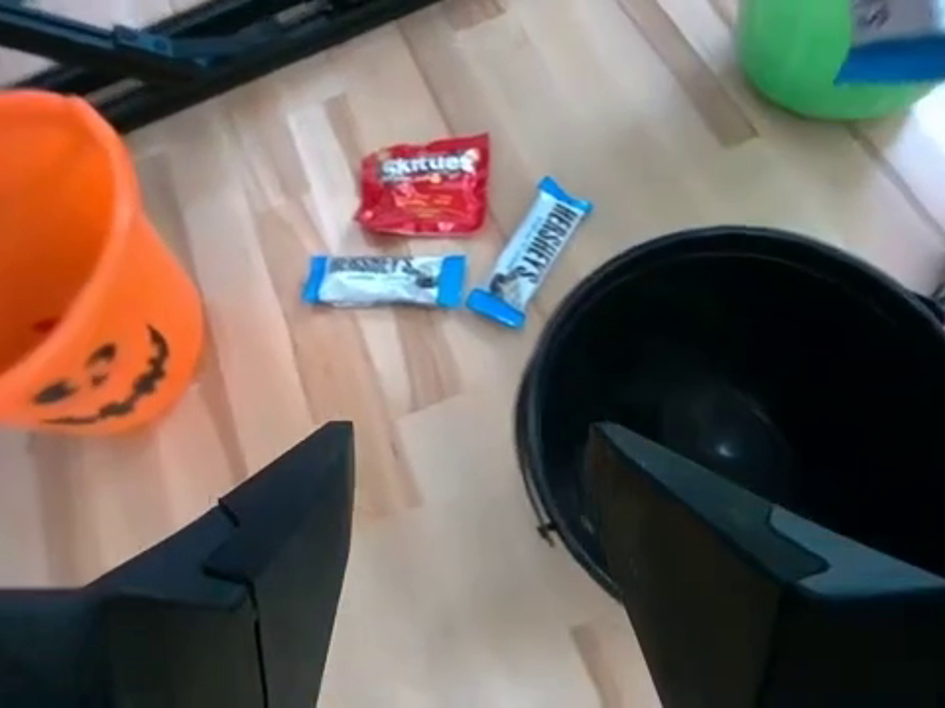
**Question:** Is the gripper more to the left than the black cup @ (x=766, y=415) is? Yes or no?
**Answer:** yes

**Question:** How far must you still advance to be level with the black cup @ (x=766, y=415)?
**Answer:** 19.2 centimeters

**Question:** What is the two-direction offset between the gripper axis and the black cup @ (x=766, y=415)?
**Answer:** right 15.8 centimeters and down 8.7 centimeters

